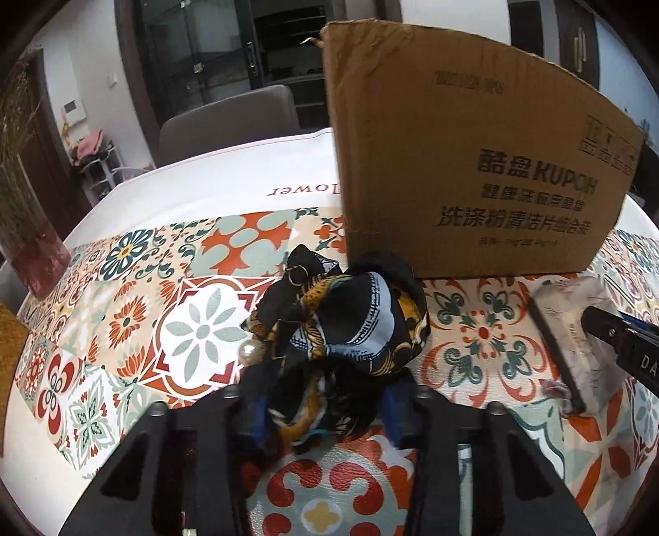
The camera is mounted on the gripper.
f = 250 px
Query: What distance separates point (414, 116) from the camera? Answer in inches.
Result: Approximately 3.3 inches
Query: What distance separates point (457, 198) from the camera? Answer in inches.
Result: Approximately 4.4 inches
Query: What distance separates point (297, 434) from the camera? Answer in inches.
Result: Approximately 3.2 inches
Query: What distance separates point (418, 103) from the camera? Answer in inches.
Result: Approximately 3.1 inches
